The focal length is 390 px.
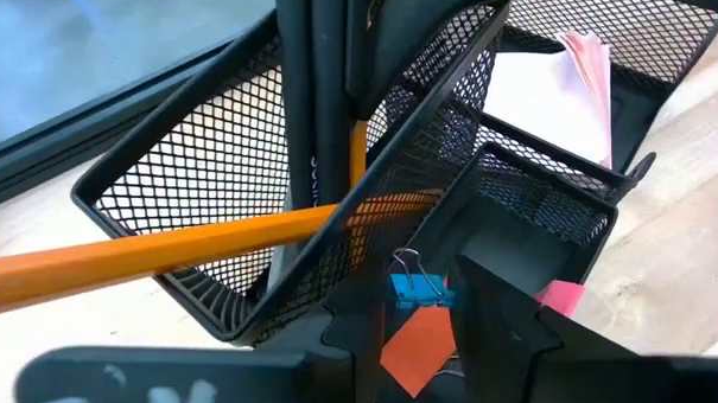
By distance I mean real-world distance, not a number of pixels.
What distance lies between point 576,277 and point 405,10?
114mm

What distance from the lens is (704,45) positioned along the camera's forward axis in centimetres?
16.1

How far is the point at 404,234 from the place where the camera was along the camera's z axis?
0.499ft

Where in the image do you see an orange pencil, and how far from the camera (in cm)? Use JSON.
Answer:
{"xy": [166, 243], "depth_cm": 7.5}

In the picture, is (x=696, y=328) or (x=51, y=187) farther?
(x=51, y=187)

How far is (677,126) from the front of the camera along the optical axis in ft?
0.617

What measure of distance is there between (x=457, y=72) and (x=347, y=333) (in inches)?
2.86

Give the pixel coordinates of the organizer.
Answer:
[226, 180]

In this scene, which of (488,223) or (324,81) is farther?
(488,223)

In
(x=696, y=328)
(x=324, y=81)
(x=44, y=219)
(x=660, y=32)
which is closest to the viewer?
(x=324, y=81)

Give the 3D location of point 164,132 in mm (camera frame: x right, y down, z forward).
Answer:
(-54, -19, 108)

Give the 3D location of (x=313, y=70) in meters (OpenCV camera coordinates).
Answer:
(-0.012, -0.036, 0.107)

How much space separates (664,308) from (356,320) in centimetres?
15.0

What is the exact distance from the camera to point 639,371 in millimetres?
36

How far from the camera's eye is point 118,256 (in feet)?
0.224

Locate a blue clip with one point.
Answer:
[417, 289]

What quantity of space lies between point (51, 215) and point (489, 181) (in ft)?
0.749

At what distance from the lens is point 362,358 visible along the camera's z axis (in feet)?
0.220

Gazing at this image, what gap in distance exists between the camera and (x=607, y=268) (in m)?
0.160

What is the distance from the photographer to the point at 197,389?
36 mm
